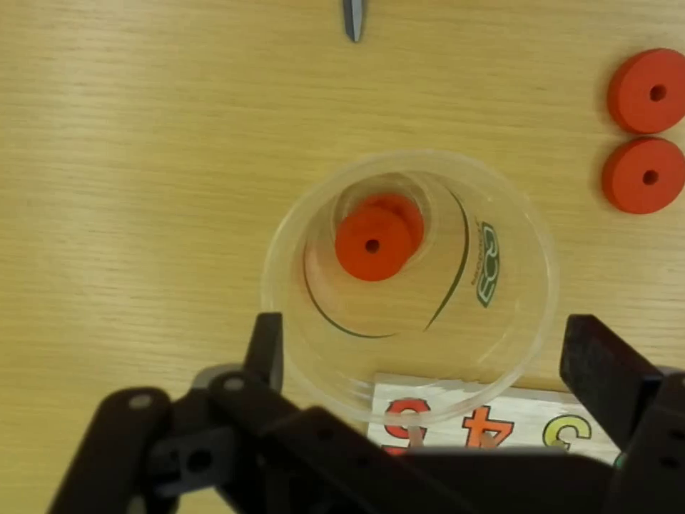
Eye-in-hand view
Q: How far off is pixel (156, 360) from whoever took this picture?
A: 29.4 cm.
Q: Report the depth value at pixel (647, 301).
A: 28.6 cm.
Q: Please report the distance between the lens and pixel (443, 62).
A: 24.7 cm.
Q: Which is the more distant of pixel (56, 481) and pixel (349, 118)?
A: Pixel (56, 481).
Q: How far away does pixel (332, 233) sit from the point where this was shot?
A: 27.0 cm.
Q: Distance of pixel (49, 106) from the lens?
A: 24.9 cm.
